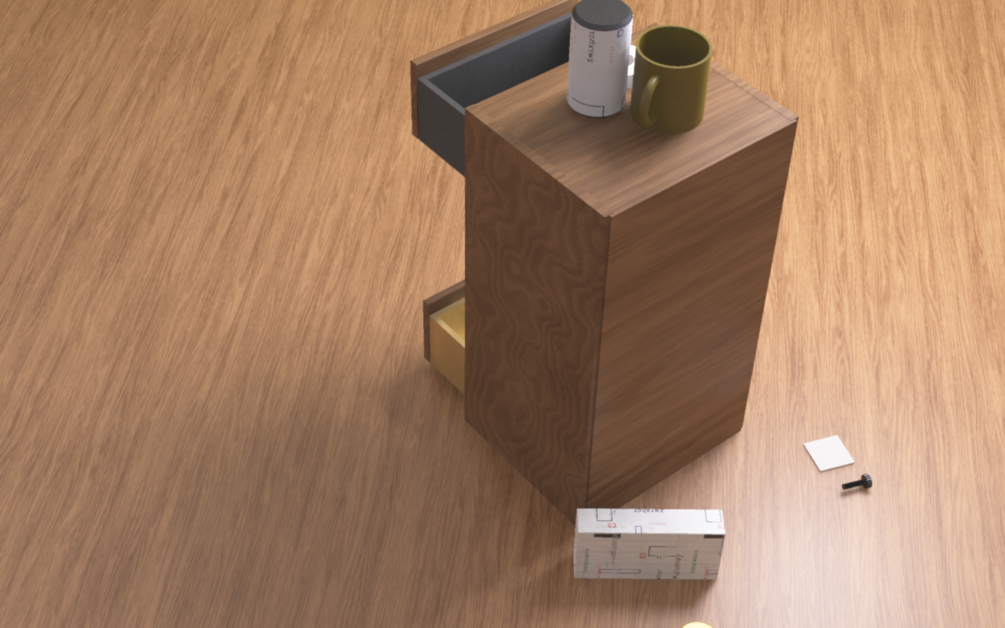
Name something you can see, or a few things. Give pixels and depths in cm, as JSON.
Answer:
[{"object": "mug", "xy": [670, 87], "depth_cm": 170.3}, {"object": "bolt", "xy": [863, 482], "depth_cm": 204.5}]

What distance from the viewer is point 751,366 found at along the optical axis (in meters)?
2.037

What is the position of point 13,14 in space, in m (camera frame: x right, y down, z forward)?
(-0.870, -0.533, 2.817)

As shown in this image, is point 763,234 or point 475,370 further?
point 475,370

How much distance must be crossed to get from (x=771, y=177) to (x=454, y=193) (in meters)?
0.774

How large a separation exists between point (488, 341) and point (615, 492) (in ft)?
0.815

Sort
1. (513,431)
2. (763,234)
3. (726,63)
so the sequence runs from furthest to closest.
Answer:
(726,63) > (513,431) > (763,234)

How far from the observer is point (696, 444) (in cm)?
206.1

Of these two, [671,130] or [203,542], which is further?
[203,542]

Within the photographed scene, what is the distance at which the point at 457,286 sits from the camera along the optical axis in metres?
2.138

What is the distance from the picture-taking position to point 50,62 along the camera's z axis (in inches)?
106.78

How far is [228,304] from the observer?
2.284 meters

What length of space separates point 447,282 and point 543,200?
62.1 cm

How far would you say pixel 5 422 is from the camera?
2.111m

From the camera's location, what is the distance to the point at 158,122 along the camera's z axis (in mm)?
2596

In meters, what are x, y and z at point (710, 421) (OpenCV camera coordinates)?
(0.270, 0.139, 2.050)

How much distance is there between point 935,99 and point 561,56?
94.1cm

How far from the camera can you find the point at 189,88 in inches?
104.92
